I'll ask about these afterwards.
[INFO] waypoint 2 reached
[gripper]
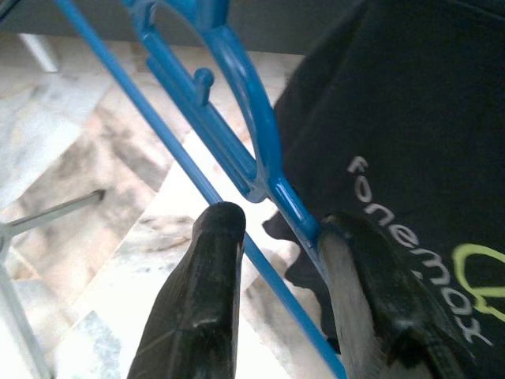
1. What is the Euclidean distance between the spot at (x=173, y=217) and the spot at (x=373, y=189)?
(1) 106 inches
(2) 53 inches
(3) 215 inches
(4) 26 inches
(4) 26 inches
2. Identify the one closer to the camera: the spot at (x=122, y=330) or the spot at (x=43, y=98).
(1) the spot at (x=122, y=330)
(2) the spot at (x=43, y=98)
(1) the spot at (x=122, y=330)
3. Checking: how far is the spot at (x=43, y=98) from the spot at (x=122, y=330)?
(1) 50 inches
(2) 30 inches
(2) 30 inches
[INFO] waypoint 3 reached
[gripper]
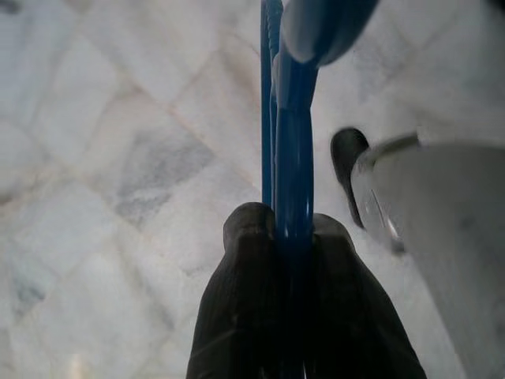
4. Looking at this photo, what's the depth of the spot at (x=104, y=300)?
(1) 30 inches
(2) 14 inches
(1) 30 inches
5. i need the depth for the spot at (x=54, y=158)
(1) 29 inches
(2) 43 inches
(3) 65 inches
(1) 29 inches
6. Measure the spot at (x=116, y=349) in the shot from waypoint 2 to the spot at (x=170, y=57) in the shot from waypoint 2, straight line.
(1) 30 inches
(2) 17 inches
(1) 30 inches
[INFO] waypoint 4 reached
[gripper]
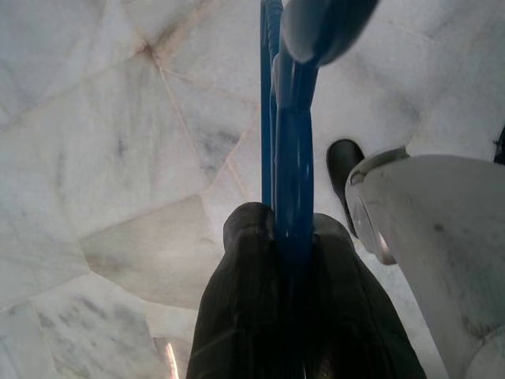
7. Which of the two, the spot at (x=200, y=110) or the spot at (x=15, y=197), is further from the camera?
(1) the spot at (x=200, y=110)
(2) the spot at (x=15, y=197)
(2) the spot at (x=15, y=197)
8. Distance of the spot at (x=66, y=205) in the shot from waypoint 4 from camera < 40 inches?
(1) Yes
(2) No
(1) Yes
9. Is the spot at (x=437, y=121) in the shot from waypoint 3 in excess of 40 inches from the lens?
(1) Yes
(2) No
(2) No
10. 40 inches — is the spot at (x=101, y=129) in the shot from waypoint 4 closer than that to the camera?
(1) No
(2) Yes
(2) Yes
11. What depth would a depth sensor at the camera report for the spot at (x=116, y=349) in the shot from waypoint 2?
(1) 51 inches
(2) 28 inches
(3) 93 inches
(2) 28 inches
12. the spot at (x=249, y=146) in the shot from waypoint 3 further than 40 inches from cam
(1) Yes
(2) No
(2) No
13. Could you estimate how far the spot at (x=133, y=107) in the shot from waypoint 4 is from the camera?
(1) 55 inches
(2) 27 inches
(2) 27 inches
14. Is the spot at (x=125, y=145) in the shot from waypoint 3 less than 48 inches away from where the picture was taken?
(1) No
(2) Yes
(2) Yes
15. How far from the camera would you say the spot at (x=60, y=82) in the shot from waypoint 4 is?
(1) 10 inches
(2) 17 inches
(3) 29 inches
(3) 29 inches
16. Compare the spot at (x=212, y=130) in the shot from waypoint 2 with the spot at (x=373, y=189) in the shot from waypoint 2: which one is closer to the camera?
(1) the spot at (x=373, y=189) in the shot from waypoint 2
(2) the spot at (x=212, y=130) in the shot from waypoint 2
(2) the spot at (x=212, y=130) in the shot from waypoint 2
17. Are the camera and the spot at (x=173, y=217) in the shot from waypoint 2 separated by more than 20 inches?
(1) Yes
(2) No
(1) Yes
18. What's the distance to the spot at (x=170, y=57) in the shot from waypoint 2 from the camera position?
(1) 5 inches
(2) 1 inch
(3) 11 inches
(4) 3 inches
(1) 5 inches
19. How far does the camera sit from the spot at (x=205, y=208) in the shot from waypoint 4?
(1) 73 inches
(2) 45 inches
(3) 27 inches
(3) 27 inches
